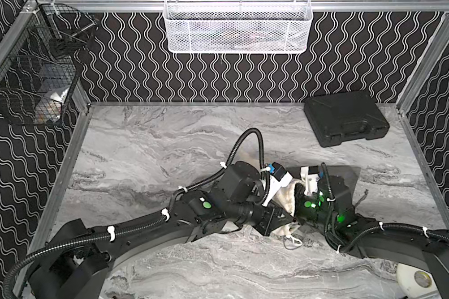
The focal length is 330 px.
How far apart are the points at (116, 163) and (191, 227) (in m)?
0.590
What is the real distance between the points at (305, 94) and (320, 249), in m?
0.584
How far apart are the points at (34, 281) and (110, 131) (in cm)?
73.9
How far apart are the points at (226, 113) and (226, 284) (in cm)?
58.9
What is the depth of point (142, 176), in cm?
103.6
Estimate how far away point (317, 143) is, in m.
1.118
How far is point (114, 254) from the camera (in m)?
0.458
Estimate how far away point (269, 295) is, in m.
0.825
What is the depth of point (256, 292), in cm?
82.7
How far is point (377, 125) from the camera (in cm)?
109.9
